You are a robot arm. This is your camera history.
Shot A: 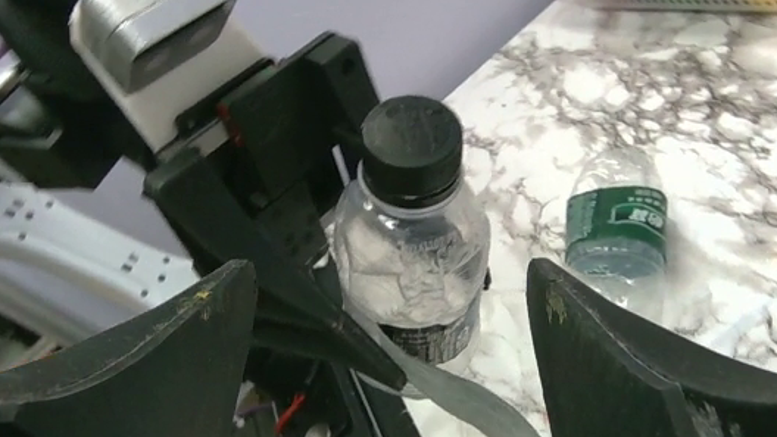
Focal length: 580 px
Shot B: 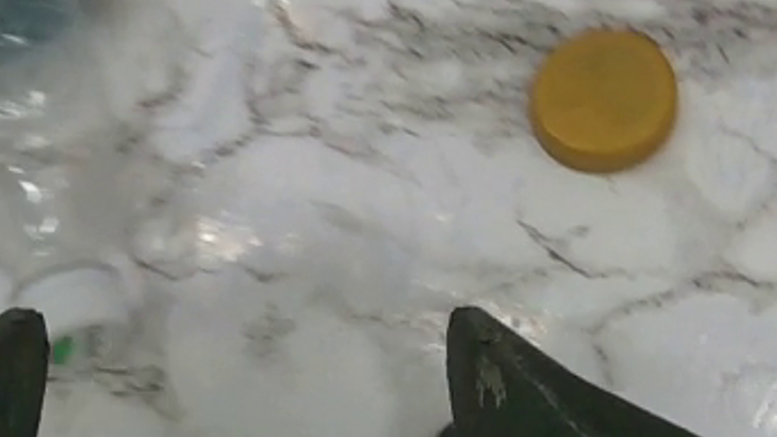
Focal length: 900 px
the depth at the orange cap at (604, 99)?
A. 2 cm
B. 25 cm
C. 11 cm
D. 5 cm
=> B. 25 cm
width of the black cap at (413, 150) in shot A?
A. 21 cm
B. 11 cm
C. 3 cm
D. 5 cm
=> C. 3 cm
